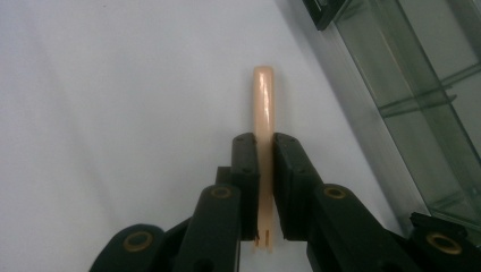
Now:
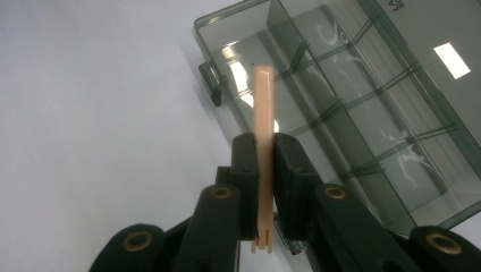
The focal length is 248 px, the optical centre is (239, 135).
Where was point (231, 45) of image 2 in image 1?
out of view
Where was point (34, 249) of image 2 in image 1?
[49, 246]
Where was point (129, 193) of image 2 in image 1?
[177, 171]
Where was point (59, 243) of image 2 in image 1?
[81, 239]
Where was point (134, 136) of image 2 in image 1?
[179, 82]
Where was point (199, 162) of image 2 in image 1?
[284, 126]
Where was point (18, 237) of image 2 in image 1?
[26, 228]
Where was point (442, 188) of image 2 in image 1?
out of view
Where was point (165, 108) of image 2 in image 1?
[226, 35]
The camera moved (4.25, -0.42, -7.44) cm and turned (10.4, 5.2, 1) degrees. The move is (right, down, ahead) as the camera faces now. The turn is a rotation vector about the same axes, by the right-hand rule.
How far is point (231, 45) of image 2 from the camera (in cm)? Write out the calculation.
Same point in image 1: out of view, so can't triangulate
Depth by eye ≈ 21.4 cm
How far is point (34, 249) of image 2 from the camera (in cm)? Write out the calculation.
Same point in image 1: (49, 246)
Lens distortion: small
Without the rotation = (49, 246) rotated by (-10.4, -5.2, -1) degrees = (-12, 323)
Shift in y = 323 - 249 = 74 px
Pixels from centre = 323 - 135 = 188 px
Depth = (focal length · move down - pixels from centre · move ahead) / shift = (248 · (-0.42) - 188 · (-7.44)) / 74 = (-104.16 - (-1398.72)) / 74 = 1294.56 / 74 = 17.5 cm
